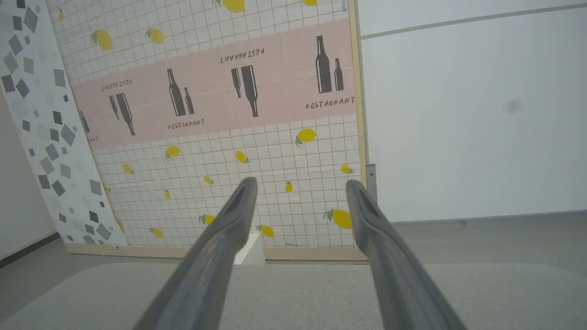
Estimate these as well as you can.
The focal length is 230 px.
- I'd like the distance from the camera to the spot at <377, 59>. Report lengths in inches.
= 35.1
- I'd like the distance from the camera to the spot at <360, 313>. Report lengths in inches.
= 12.8
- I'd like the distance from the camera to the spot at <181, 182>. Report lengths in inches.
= 40.0
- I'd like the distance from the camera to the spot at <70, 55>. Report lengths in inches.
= 37.4
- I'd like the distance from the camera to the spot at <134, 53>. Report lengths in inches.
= 35.1
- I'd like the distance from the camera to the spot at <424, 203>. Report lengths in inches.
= 39.7
